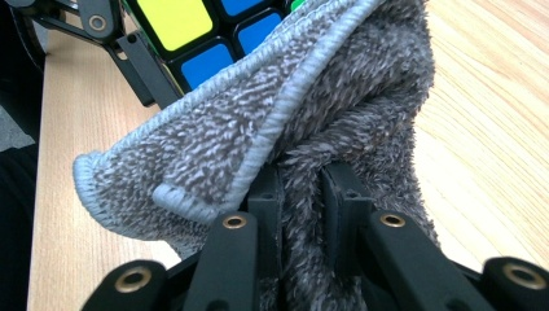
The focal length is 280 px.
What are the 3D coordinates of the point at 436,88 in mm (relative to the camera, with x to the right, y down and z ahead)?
(129, -53, 222)

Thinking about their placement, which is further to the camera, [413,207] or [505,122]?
[505,122]

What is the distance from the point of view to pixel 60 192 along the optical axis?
0.17 metres

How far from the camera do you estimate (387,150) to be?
0.328 feet

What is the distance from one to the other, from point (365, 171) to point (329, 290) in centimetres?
4.0

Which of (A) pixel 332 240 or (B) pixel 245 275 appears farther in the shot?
(A) pixel 332 240

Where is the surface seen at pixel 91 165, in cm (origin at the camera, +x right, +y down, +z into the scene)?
(-5.3, 0.3, 8.1)

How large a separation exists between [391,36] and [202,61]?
0.242 feet

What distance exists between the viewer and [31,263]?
15.1 cm

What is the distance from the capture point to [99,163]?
0.266ft

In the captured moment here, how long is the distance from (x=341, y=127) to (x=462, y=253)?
0.12m

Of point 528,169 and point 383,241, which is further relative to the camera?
point 528,169

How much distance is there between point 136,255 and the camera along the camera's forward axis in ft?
0.50

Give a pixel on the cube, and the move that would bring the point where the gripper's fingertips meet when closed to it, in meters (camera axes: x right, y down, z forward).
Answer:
(196, 31), offset (-0.040, -0.057, 0.002)

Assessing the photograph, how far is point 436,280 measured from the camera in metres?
0.05

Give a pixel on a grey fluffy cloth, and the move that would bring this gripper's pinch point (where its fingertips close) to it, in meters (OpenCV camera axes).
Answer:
[311,130], offset (0.003, -0.014, -0.024)

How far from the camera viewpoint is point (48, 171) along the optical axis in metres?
0.18

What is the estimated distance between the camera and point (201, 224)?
88 mm

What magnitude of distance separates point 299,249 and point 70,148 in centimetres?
18.7
